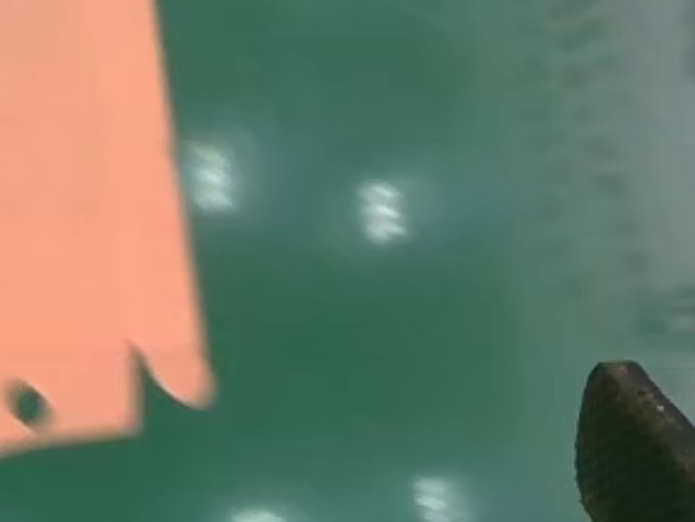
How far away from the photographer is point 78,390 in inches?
20.66

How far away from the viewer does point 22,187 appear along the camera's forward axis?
527 mm

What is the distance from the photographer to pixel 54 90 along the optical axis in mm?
559

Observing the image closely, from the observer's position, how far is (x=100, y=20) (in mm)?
597

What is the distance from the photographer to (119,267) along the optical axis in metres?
0.568
